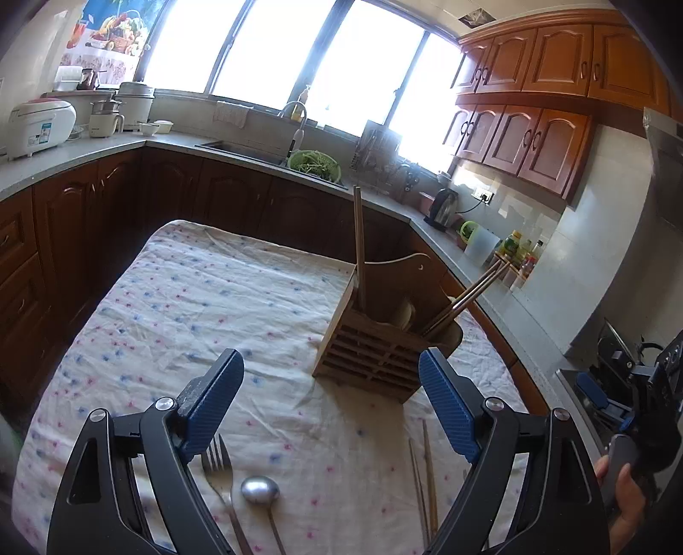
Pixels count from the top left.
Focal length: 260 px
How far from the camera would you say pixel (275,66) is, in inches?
That's 53.8in.
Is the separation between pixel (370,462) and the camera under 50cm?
yes
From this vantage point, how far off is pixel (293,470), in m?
Maybe 0.206m.
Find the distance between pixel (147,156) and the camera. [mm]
Maybe 958mm.
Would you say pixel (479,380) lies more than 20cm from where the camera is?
yes
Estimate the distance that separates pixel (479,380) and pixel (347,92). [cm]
My estimate is 186.4cm.
